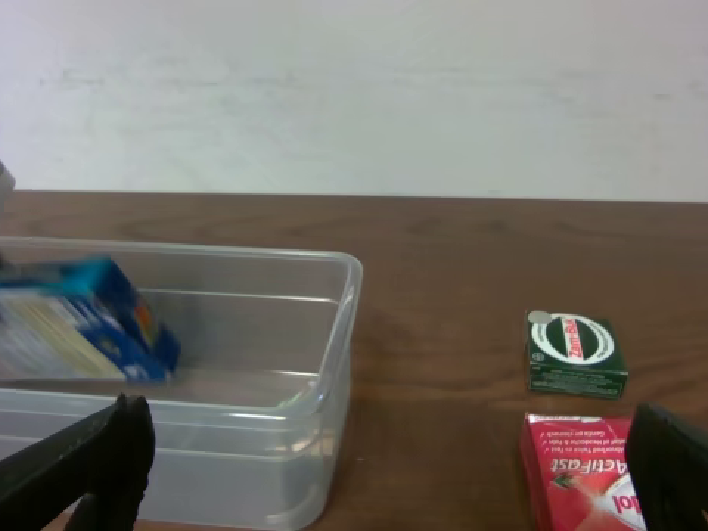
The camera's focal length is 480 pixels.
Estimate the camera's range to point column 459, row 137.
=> 0.556 m.
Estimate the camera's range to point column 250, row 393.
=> 0.330 m.
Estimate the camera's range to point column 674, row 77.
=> 0.495 m.
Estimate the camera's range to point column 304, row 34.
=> 0.518 m.
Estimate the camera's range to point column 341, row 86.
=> 0.542 m.
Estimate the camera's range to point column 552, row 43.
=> 0.493 m.
